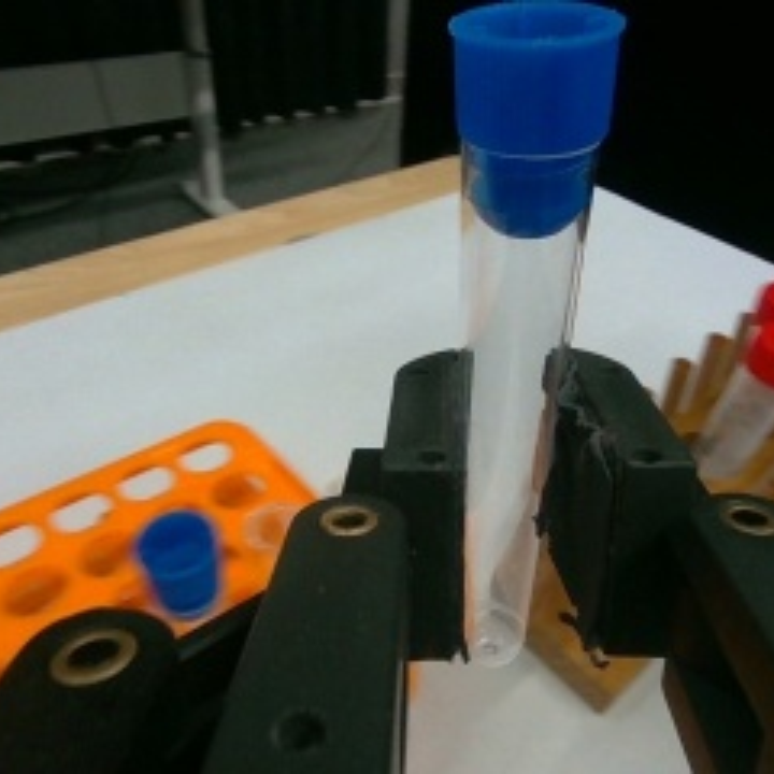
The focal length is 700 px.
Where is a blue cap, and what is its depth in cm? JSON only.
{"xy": [533, 46], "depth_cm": 5.3}
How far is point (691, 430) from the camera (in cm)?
23.4
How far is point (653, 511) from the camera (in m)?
0.075
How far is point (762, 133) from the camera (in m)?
0.974
